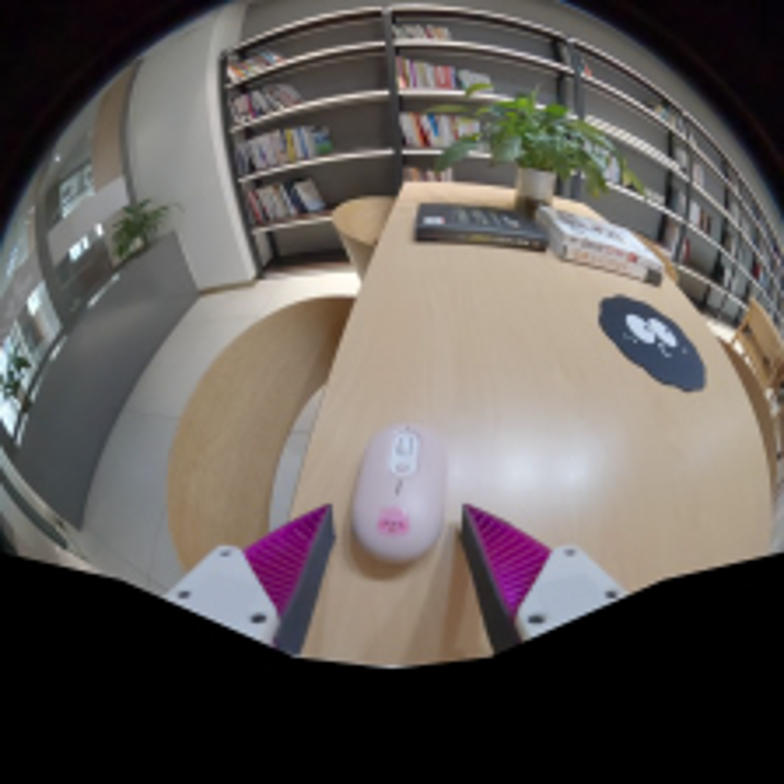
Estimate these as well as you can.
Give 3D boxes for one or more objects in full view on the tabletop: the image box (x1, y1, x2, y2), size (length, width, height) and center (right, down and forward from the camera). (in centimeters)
pink computer mouse: [354, 424, 448, 564]; [9.9, 5.7, 3.5]; [0.7, 6.6, 19.8] cm

